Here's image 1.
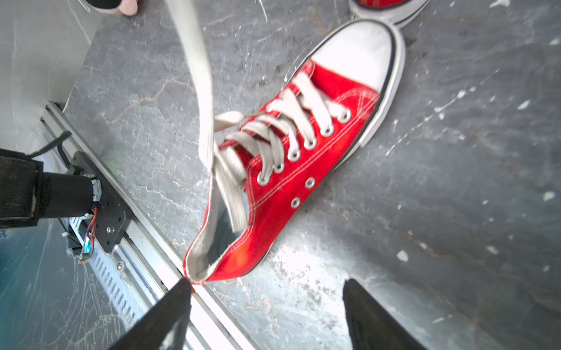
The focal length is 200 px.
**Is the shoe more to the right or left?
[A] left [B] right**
[B]

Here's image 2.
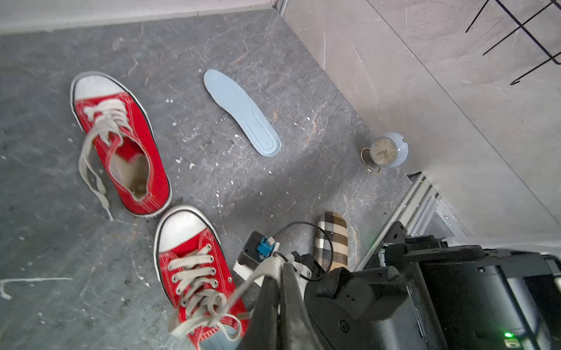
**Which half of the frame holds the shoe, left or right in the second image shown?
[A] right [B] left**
[B]

